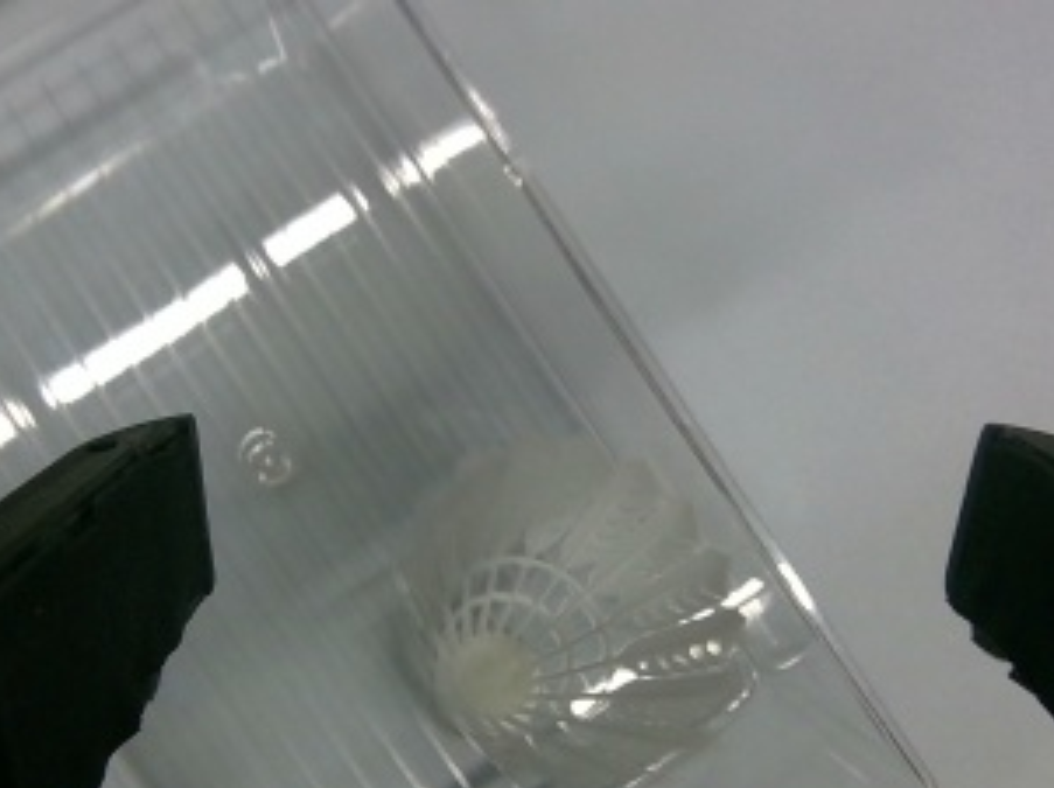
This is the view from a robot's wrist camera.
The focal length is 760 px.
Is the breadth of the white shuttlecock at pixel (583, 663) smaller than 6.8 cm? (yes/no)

no

